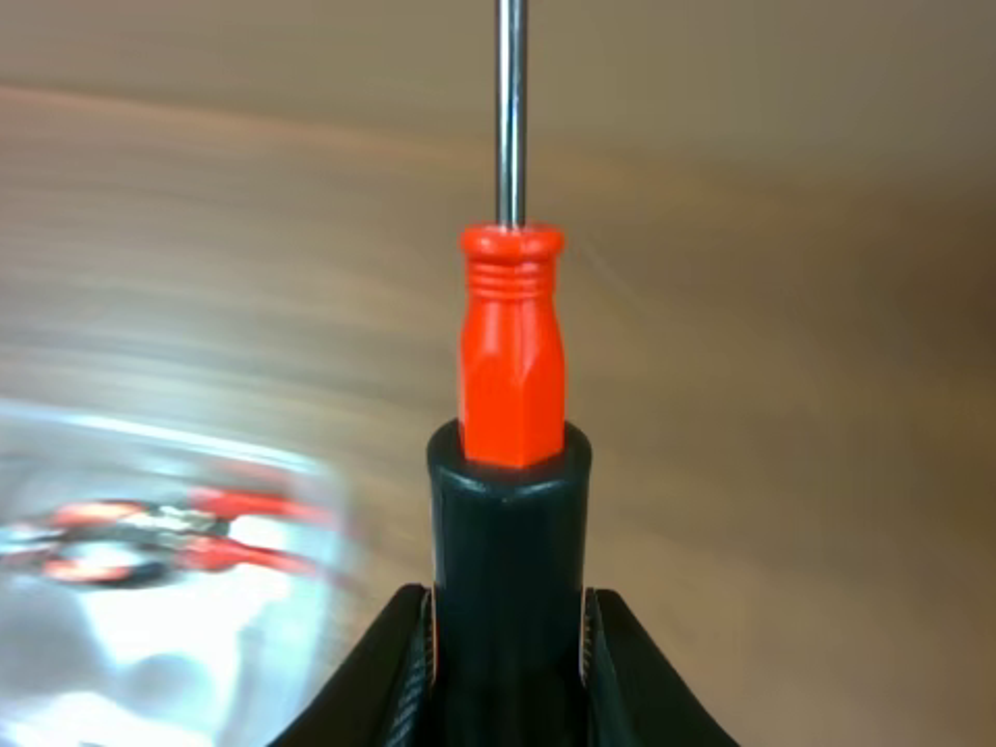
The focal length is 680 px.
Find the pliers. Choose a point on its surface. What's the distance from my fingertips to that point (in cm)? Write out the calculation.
Where the fingertips would meet: pixel (506, 618), depth: about 9.5 cm
Pliers: pixel (102, 542), depth: about 44.0 cm
Forward = object depth - fingertip depth = 44.0 - 9.5 = 34.5 cm
Right of the fingertips: about -26.7 cm
Down from the fingertips: about 7.8 cm
Total distance = sqrt(forward^2 + right^2 + down^2) = sqrt(34.5^2 + (-26.7)^2 + 7.8^2) = 44.3 cm
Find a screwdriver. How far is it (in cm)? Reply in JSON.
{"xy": [507, 455], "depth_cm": 7.6}
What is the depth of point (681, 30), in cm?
41.8
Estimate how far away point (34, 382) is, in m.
0.491
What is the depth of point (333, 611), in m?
0.412
